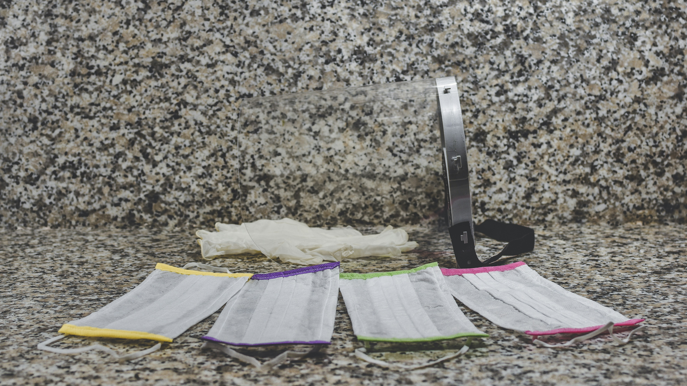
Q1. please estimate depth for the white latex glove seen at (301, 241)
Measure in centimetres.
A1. About 65.4 centimeters.

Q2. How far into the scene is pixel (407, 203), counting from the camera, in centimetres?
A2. Around 66.4 centimeters.

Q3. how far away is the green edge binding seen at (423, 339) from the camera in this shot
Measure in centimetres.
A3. That's 41.5 centimeters.

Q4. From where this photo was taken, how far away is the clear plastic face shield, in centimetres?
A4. Close to 62.8 centimeters.

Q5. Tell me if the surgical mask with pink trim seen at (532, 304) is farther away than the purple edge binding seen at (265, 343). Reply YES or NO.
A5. YES

